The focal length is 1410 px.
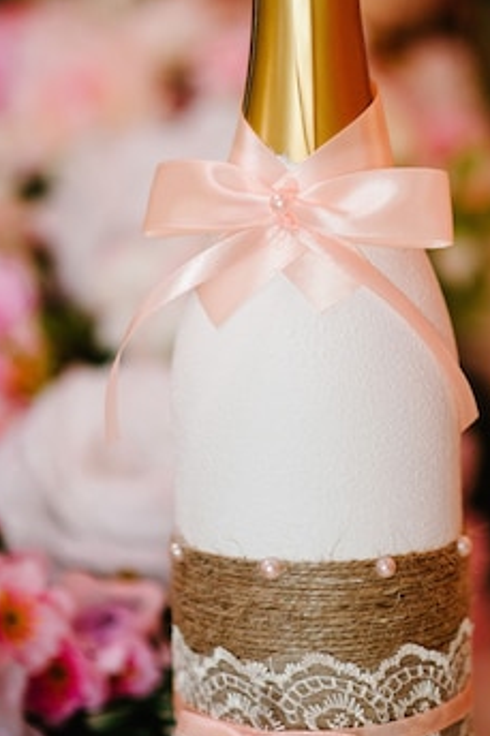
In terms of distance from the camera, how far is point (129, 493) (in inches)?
23.4

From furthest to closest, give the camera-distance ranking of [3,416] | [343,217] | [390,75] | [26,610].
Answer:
[390,75] → [3,416] → [26,610] → [343,217]

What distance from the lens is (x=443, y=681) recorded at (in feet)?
1.55

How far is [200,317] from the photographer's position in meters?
0.47

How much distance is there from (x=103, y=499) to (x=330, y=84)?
23 cm

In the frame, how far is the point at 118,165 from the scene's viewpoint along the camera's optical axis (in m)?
0.74

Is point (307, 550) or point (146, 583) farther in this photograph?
point (146, 583)

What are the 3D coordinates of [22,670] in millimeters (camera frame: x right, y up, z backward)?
(-82, -111, -534)

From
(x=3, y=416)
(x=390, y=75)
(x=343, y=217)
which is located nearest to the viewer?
(x=343, y=217)

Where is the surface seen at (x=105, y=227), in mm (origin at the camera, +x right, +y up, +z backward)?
(-74, 74, -748)

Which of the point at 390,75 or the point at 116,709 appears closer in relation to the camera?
the point at 116,709

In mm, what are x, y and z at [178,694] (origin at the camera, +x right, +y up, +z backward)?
(-22, -111, -493)

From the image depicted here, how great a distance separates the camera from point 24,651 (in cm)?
54

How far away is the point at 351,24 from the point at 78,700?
282mm

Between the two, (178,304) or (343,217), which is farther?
(178,304)

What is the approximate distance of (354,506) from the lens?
443 millimetres

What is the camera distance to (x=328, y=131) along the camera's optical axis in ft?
1.46

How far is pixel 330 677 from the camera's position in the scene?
0.46 meters

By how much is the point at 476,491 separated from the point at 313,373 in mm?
480

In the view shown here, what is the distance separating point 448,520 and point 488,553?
0.21 m

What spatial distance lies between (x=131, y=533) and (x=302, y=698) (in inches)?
6.2

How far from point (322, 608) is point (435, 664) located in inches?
1.9

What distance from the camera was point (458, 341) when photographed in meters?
0.79
